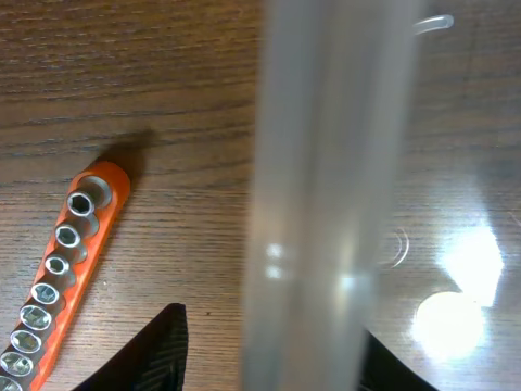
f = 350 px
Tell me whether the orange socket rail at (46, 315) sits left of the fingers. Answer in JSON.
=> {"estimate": true}
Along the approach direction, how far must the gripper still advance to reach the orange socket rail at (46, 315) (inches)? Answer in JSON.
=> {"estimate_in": 0.9}
